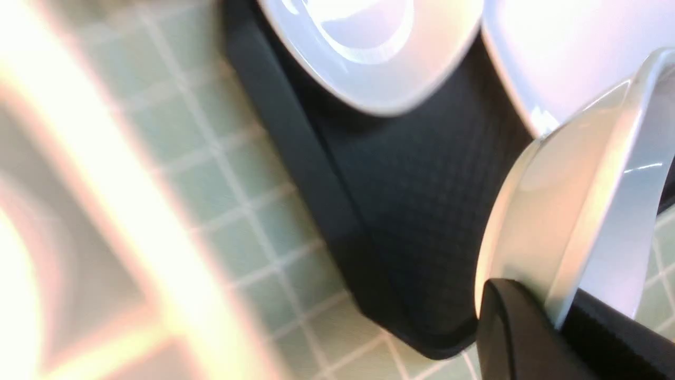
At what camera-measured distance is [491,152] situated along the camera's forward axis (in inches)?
12.79

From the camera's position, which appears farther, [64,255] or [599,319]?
[64,255]

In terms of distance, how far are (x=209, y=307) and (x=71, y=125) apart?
4.87 inches

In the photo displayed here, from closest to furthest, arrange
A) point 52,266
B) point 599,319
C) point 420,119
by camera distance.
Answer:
point 599,319 < point 52,266 < point 420,119

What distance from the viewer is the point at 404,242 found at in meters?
0.31

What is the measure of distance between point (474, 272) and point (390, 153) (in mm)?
103

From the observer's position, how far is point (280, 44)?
0.27 m

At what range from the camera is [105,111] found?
25.2cm

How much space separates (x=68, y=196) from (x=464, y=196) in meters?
0.24

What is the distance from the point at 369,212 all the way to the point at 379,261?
31 millimetres

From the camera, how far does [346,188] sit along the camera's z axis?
29.0cm

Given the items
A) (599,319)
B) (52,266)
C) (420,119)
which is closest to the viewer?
(599,319)

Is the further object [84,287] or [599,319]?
[84,287]

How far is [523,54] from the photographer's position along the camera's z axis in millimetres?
311

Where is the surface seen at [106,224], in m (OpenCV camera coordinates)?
(-0.126, 0.016, 0.259)

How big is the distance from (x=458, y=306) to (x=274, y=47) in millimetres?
205

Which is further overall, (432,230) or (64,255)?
(432,230)

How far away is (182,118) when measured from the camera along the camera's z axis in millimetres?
264

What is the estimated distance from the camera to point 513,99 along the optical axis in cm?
30.6

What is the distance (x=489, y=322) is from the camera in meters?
0.11

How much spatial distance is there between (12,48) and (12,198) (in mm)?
75

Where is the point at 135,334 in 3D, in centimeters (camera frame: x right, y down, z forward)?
(-11.5, 7.9, 27.1)

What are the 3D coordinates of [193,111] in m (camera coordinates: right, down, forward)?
(-0.081, -0.047, 0.265)
